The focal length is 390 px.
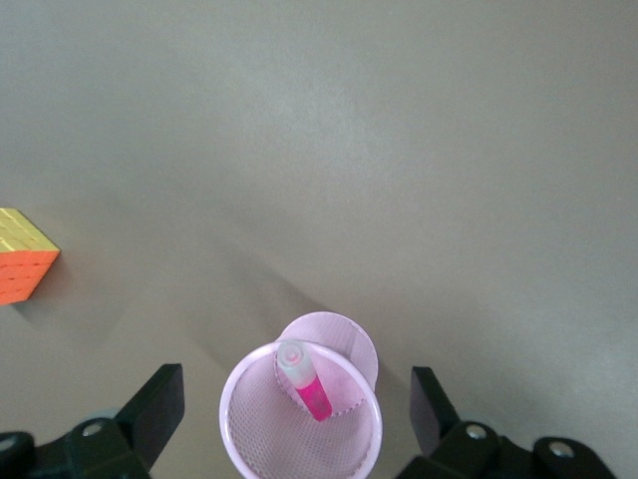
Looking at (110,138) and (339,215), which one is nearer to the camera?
(339,215)

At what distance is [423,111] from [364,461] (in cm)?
23.5

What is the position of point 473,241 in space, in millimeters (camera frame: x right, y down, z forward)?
(111, -1, 283)

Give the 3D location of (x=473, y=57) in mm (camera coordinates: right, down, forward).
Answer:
(110, -135, 279)

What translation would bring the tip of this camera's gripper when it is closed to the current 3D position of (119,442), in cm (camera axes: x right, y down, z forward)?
(-4.1, -1.2, -6.7)

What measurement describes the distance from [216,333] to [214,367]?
0.029 meters

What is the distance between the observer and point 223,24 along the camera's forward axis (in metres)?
0.309

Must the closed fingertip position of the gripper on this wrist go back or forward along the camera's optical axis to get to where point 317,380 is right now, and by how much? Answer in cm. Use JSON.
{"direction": "forward", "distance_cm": 6.3}

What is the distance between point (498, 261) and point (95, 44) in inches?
14.74

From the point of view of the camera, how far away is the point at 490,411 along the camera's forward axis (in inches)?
11.18

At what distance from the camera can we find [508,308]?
280 mm

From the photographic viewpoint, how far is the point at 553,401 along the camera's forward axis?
27.7 cm

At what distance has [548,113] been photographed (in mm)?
272

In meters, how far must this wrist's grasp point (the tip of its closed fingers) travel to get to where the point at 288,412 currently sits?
0.138

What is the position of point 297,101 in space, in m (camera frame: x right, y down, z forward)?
(-0.019, -0.111, 0.301)

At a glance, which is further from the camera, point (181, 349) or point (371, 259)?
point (181, 349)

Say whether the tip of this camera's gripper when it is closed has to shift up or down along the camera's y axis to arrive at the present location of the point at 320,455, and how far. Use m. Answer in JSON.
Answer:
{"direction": "down", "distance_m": 0.074}

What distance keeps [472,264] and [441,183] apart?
0.064 meters

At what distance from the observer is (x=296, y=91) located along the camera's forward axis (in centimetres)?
30.1

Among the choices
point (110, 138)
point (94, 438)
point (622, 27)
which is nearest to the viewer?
point (94, 438)

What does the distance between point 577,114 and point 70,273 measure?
42.4 cm

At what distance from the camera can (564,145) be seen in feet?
0.889

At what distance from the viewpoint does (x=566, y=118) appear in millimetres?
270

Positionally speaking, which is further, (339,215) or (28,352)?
(28,352)

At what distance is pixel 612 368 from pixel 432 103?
0.229 meters

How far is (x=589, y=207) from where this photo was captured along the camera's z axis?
0.884 ft

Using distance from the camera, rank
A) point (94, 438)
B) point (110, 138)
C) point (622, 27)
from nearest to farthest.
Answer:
1. point (94, 438)
2. point (622, 27)
3. point (110, 138)
